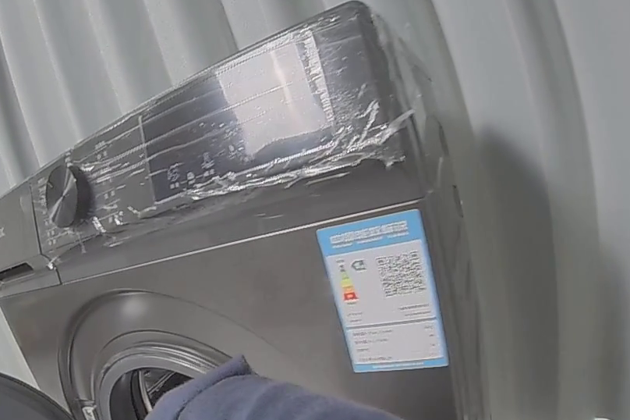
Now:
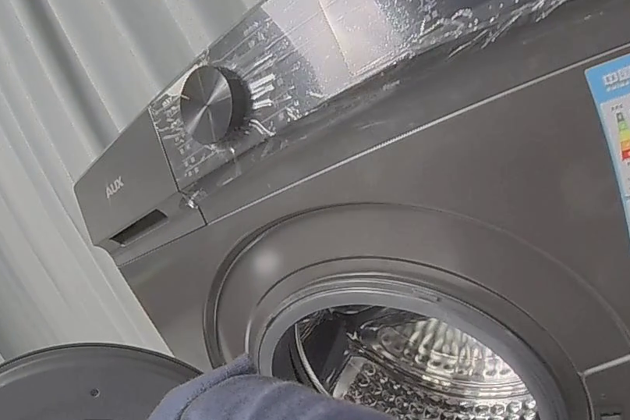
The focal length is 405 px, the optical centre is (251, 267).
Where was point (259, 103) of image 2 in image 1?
[98, 204]
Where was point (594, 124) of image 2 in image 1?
[322, 271]
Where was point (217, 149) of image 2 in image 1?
[69, 231]
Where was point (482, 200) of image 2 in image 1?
[244, 310]
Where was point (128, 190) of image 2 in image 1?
[7, 241]
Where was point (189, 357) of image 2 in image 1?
[47, 388]
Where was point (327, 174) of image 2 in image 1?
[142, 268]
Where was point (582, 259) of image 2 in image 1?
[318, 366]
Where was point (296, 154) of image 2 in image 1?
[123, 247]
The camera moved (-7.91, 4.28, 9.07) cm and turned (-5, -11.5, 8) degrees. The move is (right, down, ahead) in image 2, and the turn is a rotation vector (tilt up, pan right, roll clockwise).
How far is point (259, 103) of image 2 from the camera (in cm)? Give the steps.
In image 1: (98, 204)
Lens distortion: too large to triangulate
Depth ≈ 27.5 cm
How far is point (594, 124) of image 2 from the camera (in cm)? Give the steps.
In image 1: (322, 271)
Lens distortion: too large to triangulate
Depth ≈ 16.6 cm
